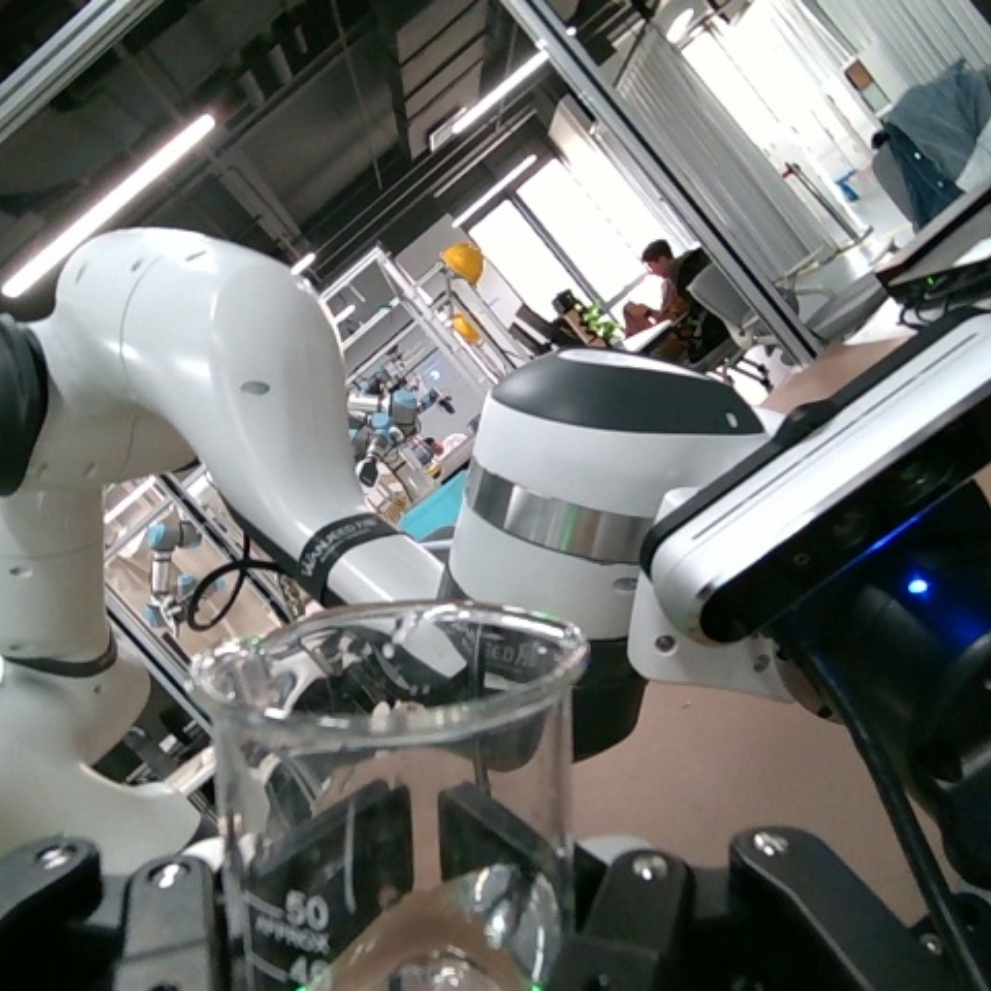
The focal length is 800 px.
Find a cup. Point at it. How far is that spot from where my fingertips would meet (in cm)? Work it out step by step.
Where the fingertips would meet: at (431, 789), depth ≈ 16.4 cm
Cup: at (393, 738), depth ≈ 9.4 cm
Forward = object depth - fingertip depth = 9.4 - 16.4 = -7.0 cm
Right of the fingertips ≈ 0.0 cm
Down from the fingertips ≈ -3.1 cm
Distance = √(forward² + right² + down²) = √((-7.0)² + 0.0² + (-3.1)²) = 7.7 cm
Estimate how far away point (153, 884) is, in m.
0.107
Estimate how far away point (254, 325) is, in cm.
37.7
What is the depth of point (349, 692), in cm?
12.8
